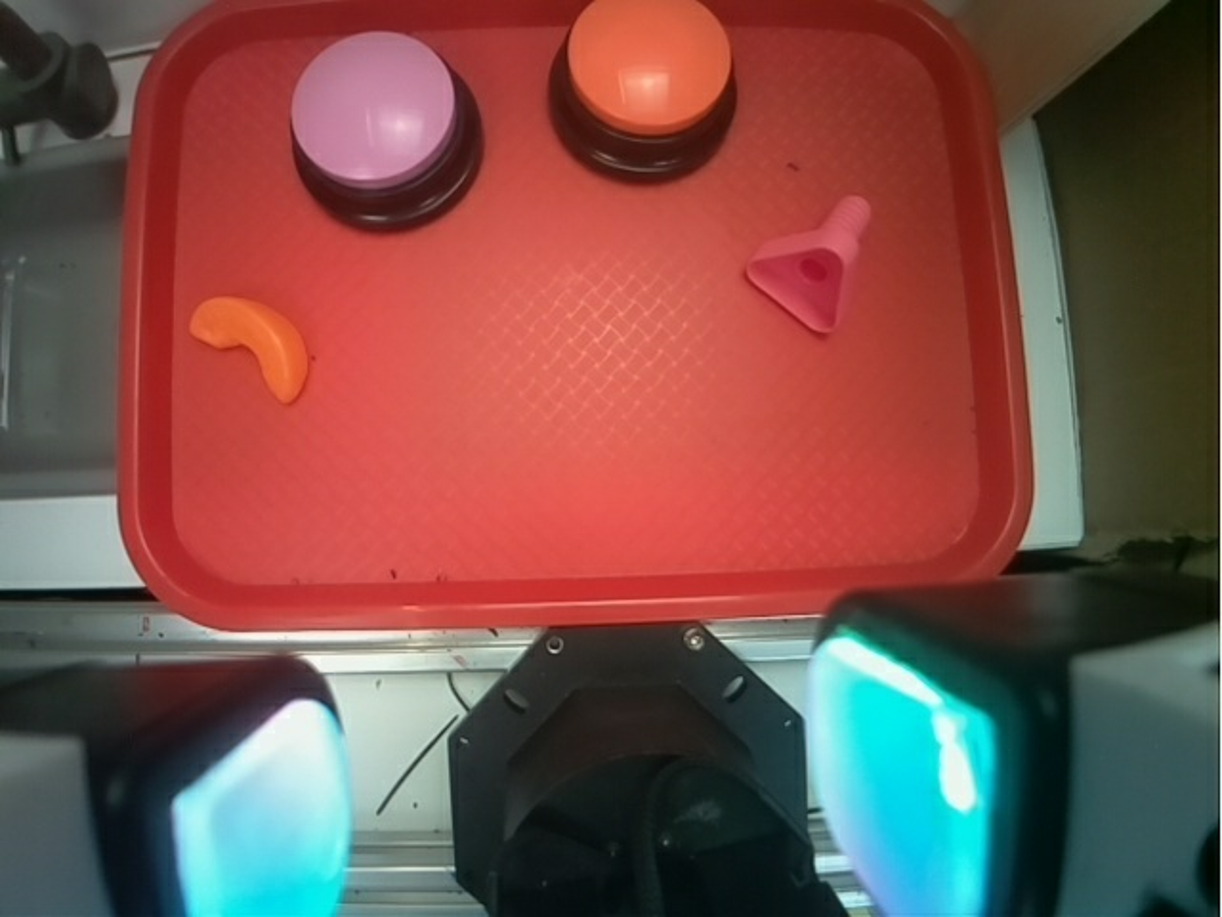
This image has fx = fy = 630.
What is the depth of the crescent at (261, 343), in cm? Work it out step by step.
Physical span ≈ 5.7 cm
Edge pixels: (205, 301), (306, 377)
Span in the image = √((306 − 205)² + (377 − 301)²) = 126 px
Distance = focal length × physical span ÷ span in the image = 630 × 5.7 ÷ 126 = 28.5 cm
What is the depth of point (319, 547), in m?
0.28
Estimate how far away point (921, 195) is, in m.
0.29
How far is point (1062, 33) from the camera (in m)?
0.23
